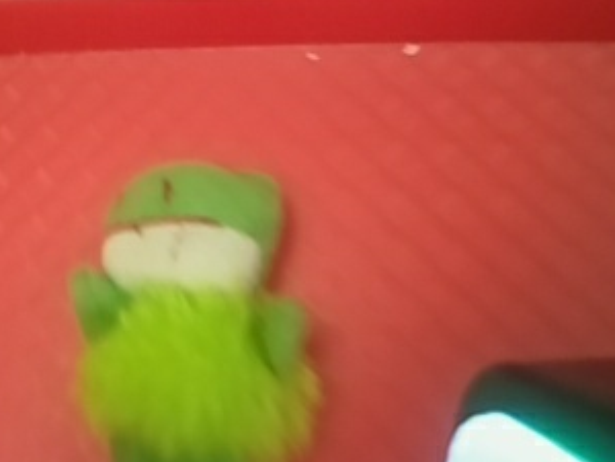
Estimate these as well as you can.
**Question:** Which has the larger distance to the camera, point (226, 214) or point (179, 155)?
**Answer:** point (179, 155)

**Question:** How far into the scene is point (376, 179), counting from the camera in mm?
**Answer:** around 162 mm

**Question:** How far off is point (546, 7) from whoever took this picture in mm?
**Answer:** around 165 mm

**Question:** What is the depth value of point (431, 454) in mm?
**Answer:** around 147 mm

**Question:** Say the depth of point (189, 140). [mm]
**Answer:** around 164 mm

